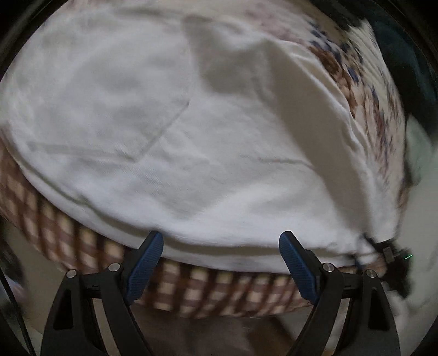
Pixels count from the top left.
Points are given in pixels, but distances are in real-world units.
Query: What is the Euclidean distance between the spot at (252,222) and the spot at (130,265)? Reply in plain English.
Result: Around 99mm.
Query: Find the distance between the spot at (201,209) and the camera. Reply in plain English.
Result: 129mm or so.
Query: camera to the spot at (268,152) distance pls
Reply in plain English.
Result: 147mm from the camera.
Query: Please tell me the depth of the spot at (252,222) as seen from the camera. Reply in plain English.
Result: Roughly 136mm from the viewpoint.
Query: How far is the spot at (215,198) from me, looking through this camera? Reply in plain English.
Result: It's 134mm away.
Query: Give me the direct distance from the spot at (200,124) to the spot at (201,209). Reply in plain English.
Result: It comes to 69mm.
